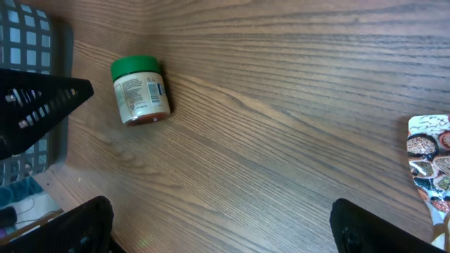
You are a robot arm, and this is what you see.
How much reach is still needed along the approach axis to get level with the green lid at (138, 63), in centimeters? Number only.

23.4

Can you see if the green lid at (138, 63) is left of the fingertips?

yes

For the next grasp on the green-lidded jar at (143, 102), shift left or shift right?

left

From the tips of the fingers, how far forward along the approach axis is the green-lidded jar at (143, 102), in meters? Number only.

0.204

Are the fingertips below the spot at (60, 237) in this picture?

no

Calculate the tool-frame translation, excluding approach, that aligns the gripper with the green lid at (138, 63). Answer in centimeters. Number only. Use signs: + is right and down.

[-11.3, -2.1]

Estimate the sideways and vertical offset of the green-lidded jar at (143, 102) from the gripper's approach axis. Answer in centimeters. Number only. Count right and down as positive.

[-10.3, 2.3]

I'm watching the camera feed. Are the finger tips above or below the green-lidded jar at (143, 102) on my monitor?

below

